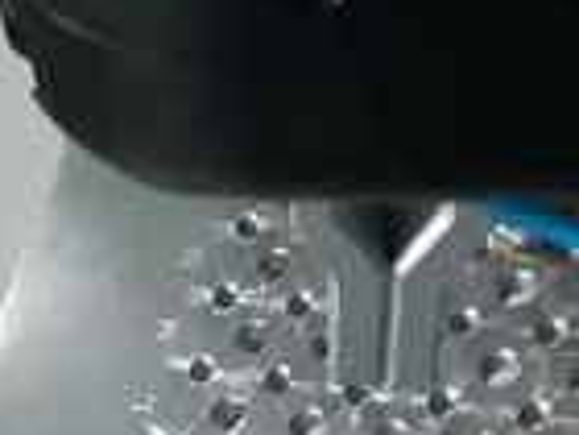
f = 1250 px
> distance from camera to pixel <237, 254>?
[1] 31.2 cm
[2] 17.8 cm
[1] 31.2 cm
> How far is pixel <246, 345> located from pixel <217, 416>?
[1] 3.0 cm
[2] 1.9 cm
[2] 1.9 cm
> What's the z-distance of pixel <246, 345> from the camera?
[1] 16.8 cm
[2] 9.5 cm
[3] 29.9 cm
[3] 29.9 cm
> Roughly how far is pixel <527, 329> from pixel <320, 403> in the actual scene?
[1] 4.9 cm
[2] 2.2 cm
[1] 4.9 cm
> How far from the camera would you say pixel <126, 225> is?
[1] 50.8 cm
[2] 78.6 cm
[3] 121.7 cm
[4] 32.8 cm
[4] 32.8 cm
> Give me the depth of pixel <403, 428>.
[1] 54.4 cm
[2] 27.5 cm
[2] 27.5 cm
> Work out how far pixel <126, 225> is from pixel <237, 254>.
[1] 3.5 cm
[2] 5.2 cm
[1] 3.5 cm
> I need to know if pixel <217, 416> is closer than 37 cm to the camera.
[1] No
[2] Yes
[2] Yes
